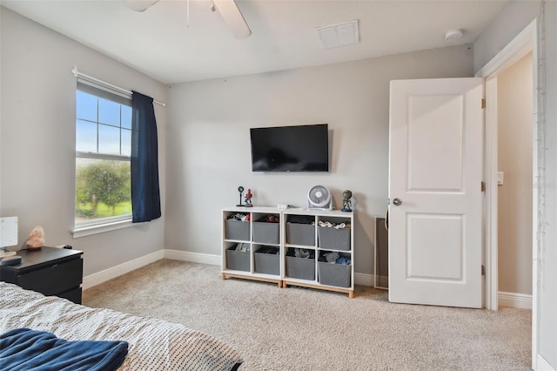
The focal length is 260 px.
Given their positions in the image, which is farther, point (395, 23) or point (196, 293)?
point (196, 293)

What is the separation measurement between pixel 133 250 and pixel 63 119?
163 cm

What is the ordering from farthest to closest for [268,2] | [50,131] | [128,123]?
[128,123], [50,131], [268,2]

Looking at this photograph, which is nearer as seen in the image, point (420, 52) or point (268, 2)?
point (268, 2)

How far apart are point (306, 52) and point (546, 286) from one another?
8.59ft

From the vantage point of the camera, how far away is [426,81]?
237 centimetres

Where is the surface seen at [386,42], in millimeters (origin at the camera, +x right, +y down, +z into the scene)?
(1032, -1364, 2498)

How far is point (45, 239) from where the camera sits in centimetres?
237

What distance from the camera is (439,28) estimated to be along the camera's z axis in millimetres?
2264

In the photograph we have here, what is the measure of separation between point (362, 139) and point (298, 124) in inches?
29.8

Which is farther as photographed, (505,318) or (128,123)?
(128,123)

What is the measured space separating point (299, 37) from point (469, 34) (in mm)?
1515

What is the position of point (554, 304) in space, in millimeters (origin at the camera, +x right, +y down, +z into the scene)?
(1510, 649, 1433)

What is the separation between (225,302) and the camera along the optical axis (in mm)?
2434

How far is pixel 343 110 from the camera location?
9.61 ft

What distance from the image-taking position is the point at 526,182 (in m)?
2.27

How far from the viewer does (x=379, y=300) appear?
248cm

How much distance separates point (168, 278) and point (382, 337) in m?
2.29

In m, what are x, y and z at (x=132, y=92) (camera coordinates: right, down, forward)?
(-1.73, -1.10, 3.11)

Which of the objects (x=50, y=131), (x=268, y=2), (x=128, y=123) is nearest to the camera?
(x=268, y=2)

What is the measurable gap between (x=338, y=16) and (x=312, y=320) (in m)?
2.47

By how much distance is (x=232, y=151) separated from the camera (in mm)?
3391

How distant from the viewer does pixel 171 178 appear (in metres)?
3.68
